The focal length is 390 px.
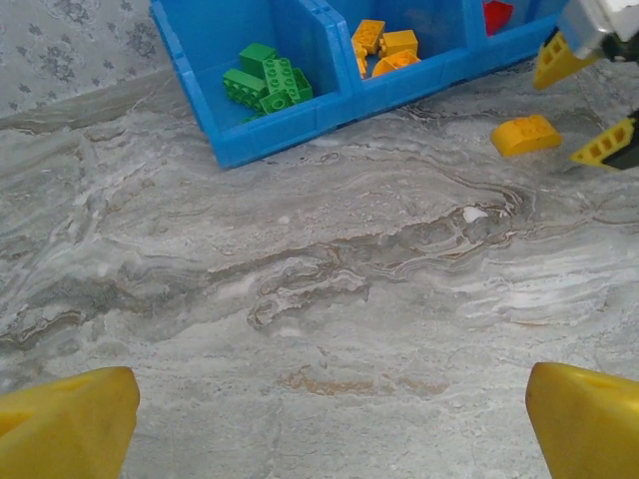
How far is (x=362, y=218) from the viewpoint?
1.234 ft

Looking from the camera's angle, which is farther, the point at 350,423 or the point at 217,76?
the point at 217,76

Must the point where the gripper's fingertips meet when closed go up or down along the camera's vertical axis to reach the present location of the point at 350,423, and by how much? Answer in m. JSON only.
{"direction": "down", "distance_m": 0.094}

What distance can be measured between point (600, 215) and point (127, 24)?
0.612 meters

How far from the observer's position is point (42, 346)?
1.076 feet

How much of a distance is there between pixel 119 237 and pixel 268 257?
15.8 centimetres

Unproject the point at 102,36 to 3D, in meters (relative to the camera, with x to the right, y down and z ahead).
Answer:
(-0.302, -0.277, 0.527)

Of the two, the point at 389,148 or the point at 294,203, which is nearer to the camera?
the point at 294,203

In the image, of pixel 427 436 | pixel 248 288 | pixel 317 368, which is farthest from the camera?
pixel 248 288

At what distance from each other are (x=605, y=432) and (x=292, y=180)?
369 mm

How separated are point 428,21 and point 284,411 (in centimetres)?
45.0

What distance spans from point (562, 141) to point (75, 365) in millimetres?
509

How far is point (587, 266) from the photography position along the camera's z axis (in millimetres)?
326

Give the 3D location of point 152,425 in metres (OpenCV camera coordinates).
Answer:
(-0.126, 0.136, 0.285)

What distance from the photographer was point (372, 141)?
0.436 m

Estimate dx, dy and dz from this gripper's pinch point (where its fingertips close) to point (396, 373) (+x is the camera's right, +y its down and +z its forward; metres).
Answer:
(0.053, 0.064, 0.198)

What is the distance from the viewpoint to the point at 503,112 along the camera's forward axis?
0.445 meters

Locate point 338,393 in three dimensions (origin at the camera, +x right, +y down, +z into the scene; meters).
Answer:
(0.011, 0.112, 0.286)

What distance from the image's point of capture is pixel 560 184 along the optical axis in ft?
1.242

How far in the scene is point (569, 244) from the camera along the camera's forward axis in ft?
1.112

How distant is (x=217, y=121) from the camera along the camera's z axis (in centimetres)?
47.2

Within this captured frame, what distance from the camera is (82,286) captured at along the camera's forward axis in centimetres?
35.9

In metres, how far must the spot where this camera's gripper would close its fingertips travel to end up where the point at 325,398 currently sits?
0.208

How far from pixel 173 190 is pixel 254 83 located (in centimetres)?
15.7

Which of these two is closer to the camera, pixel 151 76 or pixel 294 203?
pixel 294 203

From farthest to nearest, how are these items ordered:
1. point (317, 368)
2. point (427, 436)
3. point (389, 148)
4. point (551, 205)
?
point (389, 148) → point (551, 205) → point (317, 368) → point (427, 436)

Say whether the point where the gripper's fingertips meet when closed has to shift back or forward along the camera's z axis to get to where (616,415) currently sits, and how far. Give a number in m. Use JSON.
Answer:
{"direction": "back", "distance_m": 0.028}
